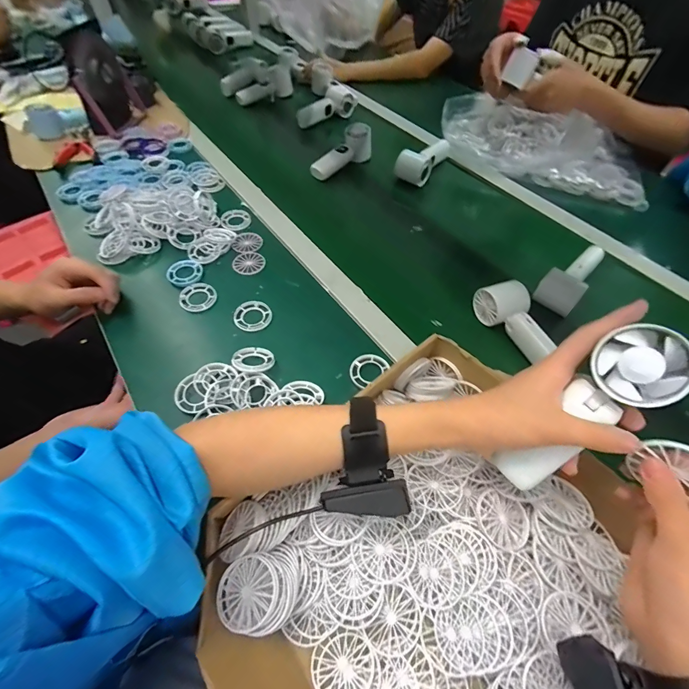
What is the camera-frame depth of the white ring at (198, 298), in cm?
53.7
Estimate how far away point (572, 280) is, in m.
0.53
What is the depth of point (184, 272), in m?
0.55
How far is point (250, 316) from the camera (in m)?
0.51
